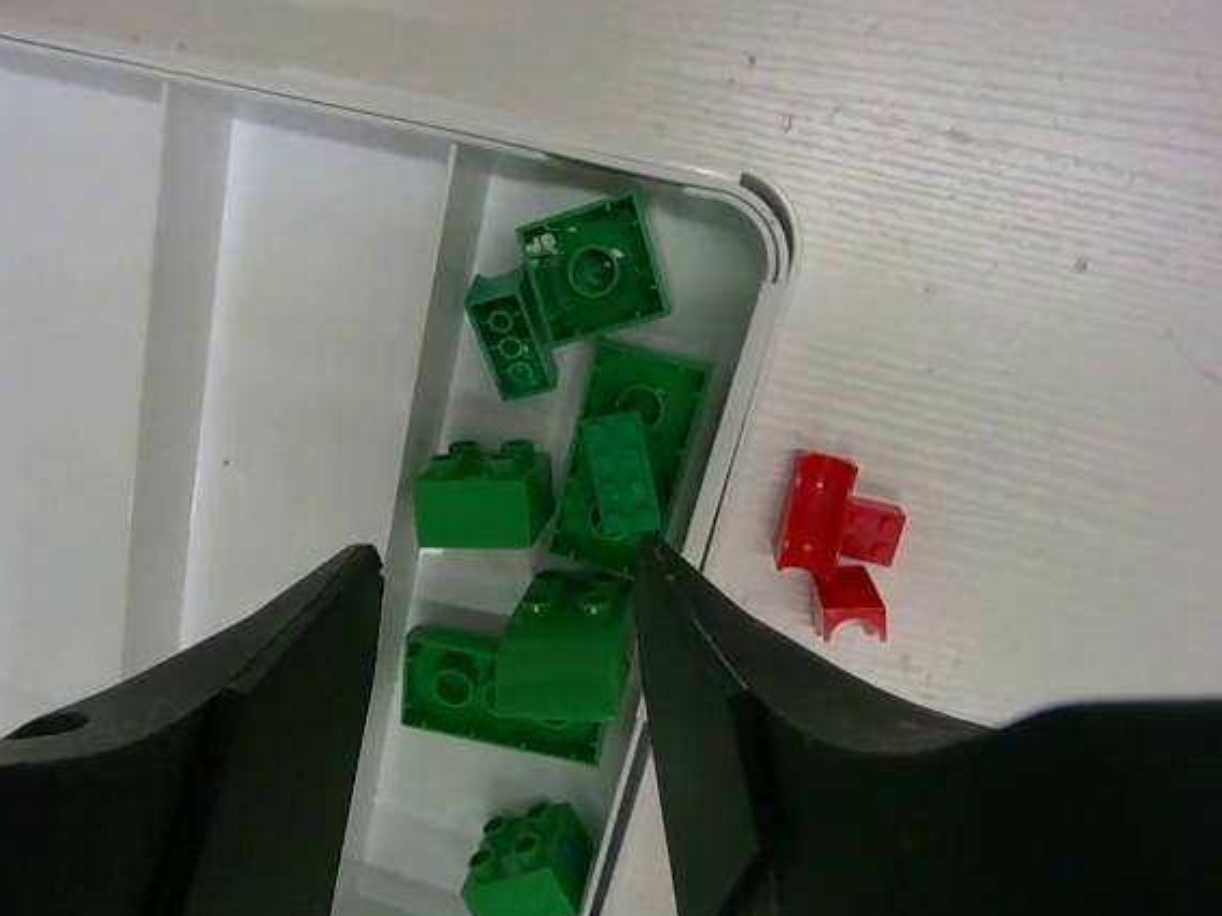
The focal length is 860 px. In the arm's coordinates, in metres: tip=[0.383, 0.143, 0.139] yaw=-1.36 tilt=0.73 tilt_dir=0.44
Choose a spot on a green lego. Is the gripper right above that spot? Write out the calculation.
Green lego: at (587, 255)
Going straight down, the gripper lands at: (582, 466)
Gap right in the image ~ 0.003 m
Gap up in the image ~ 0.056 m
Image right, in the arm's axes = (cos(yaw), sin(yaw)) = (cos(-1.36), sin(-1.36)) = (0.209, -0.978)
Image up, in the arm's axes = (-sin(yaw), cos(yaw)) = (0.978, 0.209)
Move = gap right * image right + gap up * image up = 0.003 * (0.209, -0.978) + 0.056 * (0.978, 0.209) = (0.055, 0.009) m
New position = tip + move = (0.383, 0.143) + (0.055, 0.009) = (0.438, 0.152) m
Length of the move = sqrt(0.055**2 + 0.009**2) = 0.056 m
Lined up (within 0.02 m)? 0.056 >= 0.02, so no
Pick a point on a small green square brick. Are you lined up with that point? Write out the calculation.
Small green square brick: at (501, 304)
Going straight down, the gripper lands at: (582, 466)
Gap right in the image ~ -0.020 m
Gap up in the image ~ 0.044 m
Image right, in the arm's axes = (cos(yaw), sin(yaw)) = (cos(-1.36), sin(-1.36)) = (0.209, -0.978)
Image up, in the arm's axes = (-sin(yaw), cos(yaw)) = (0.978, 0.209)
Move = gap right * image right + gap up * image up = -0.020 * (0.209, -0.978) + 0.044 * (0.978, 0.209) = (0.039, 0.029) m
New position = tip + move = (0.383, 0.143) + (0.039, 0.029) = (0.422, 0.172) m
Length of the move = sqrt(0.039**2 + 0.029**2) = 0.049 m
Lined up (within 0.02 m)? 0.049 >= 0.02, so no
